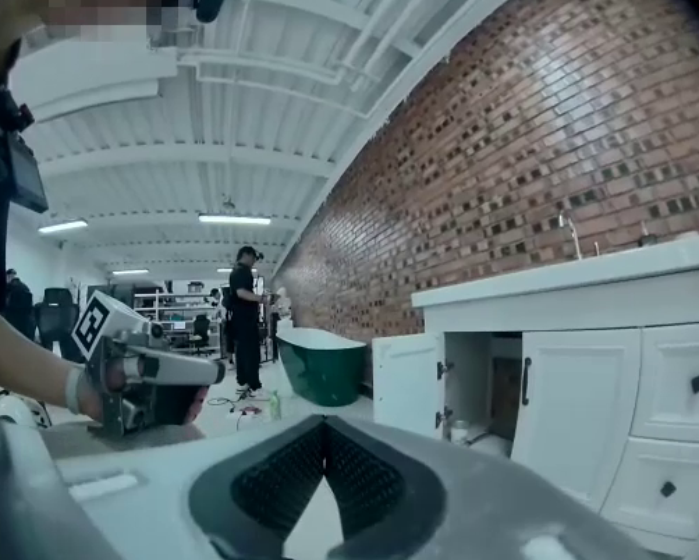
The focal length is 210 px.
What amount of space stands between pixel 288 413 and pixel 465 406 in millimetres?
1356

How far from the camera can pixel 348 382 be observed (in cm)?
171.5

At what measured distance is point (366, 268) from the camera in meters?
1.97

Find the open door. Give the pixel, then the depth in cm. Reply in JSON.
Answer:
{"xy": [408, 382], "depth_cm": 59.4}

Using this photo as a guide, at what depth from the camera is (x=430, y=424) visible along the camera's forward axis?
2.014 ft

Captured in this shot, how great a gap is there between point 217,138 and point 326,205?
5.367ft

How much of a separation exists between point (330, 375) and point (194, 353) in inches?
186.72

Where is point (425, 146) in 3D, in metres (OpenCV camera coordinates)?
(0.543, -0.944, 1.376)

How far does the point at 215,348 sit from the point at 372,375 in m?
4.75

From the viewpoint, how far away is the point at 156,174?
2219 millimetres

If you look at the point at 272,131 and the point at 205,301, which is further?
the point at 205,301

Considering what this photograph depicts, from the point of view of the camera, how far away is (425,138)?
137.1 centimetres

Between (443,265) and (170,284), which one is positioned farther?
(170,284)

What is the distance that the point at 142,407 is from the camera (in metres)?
0.14

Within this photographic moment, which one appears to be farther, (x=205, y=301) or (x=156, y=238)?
(x=205, y=301)

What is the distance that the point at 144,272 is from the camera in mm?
4296

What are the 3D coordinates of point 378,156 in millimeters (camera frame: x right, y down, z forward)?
(279, -1149, 1870)

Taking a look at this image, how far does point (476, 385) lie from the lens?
2.621 ft
